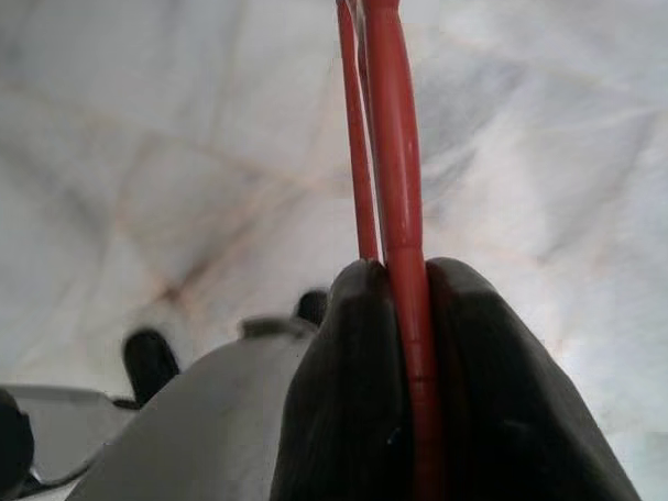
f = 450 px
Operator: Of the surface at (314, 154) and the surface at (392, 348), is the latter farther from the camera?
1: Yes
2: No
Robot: 2
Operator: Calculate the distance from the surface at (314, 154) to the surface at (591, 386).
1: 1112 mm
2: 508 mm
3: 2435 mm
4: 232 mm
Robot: 2
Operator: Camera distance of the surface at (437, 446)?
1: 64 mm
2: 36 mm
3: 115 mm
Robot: 1
